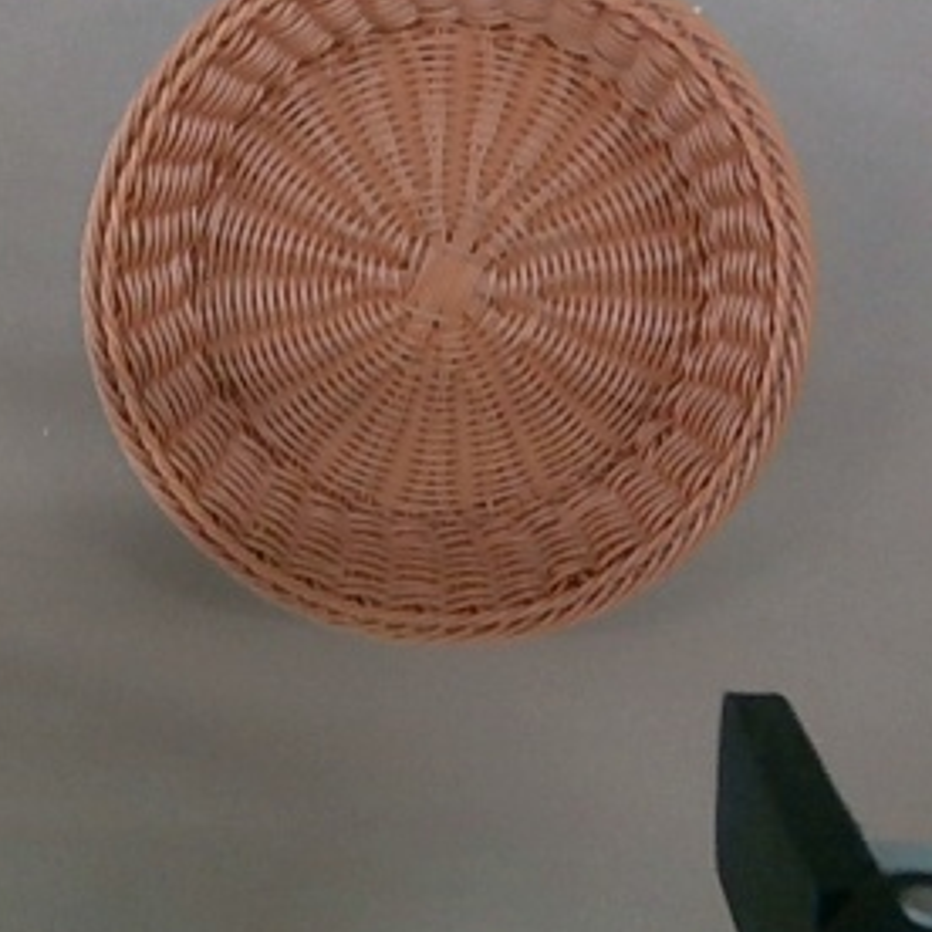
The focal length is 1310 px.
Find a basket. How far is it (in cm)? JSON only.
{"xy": [450, 271], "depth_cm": 56.6}
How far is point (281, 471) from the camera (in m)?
0.575
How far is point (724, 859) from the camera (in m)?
0.145
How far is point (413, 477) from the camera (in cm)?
57.8
